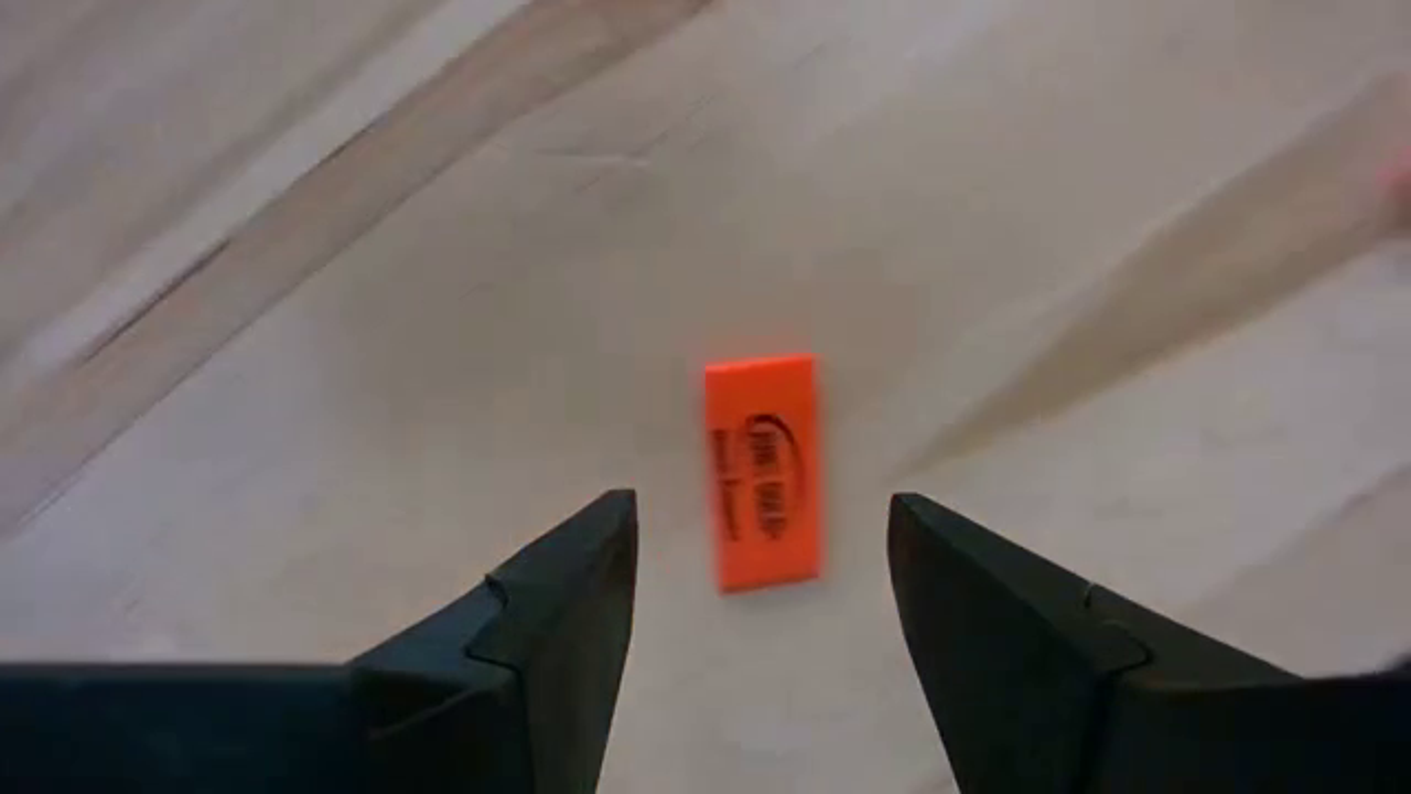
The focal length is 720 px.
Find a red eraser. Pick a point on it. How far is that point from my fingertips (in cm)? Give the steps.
Where the fingertips would meet: pixel (777, 528), depth ≈ 11.0 cm
Red eraser: pixel (766, 468), depth ≈ 14.4 cm
Ahead = object depth - fingertip depth = 14.4 - 11.0 = 3.4 cm
Right of the fingertips ≈ 0.1 cm
Down from the fingertips ≈ -0.6 cm
Total distance = √(ahead² + right² + down²) = √(3.4² + 0.1² + (-0.6)²) = 3.5 cm
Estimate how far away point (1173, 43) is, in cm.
12.7
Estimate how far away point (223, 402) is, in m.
0.13
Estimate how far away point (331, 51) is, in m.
0.11
